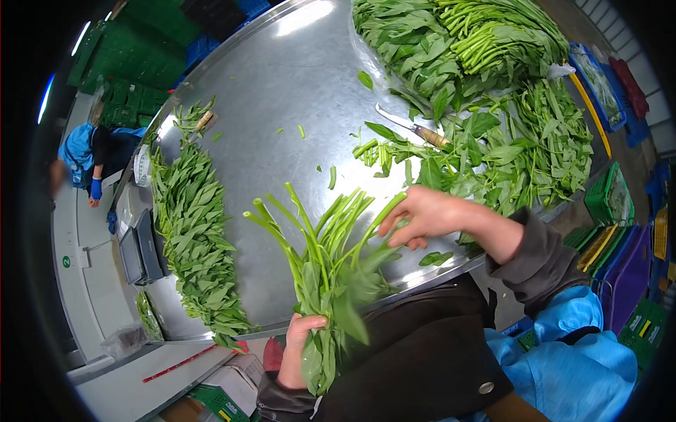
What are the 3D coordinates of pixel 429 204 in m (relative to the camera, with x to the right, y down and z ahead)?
(0.088, -0.010, 0.249)

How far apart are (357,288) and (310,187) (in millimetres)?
293

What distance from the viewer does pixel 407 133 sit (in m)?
0.479

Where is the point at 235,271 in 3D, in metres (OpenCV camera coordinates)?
(-0.368, 0.179, 0.569)

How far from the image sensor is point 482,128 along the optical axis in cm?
42.5

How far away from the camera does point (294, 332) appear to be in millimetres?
303

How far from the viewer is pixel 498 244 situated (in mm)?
226

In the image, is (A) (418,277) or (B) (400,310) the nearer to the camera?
(B) (400,310)

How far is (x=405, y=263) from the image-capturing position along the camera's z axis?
48.0cm

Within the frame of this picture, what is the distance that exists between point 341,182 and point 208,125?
0.560m

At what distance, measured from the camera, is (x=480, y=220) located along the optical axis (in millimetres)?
229

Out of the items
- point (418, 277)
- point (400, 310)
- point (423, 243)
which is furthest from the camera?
point (418, 277)

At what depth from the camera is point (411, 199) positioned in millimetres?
270

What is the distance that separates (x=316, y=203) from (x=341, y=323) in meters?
0.298

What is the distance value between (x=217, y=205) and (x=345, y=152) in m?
0.430

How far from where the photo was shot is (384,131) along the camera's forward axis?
0.474 meters

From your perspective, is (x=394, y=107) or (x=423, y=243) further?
(x=394, y=107)

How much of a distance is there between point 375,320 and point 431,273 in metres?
0.175

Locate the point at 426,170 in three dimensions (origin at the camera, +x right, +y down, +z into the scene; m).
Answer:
(0.150, -0.091, 0.442)

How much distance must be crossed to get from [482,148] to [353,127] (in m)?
0.314

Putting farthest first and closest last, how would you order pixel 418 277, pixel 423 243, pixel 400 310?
pixel 418 277, pixel 400 310, pixel 423 243

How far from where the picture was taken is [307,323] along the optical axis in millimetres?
297
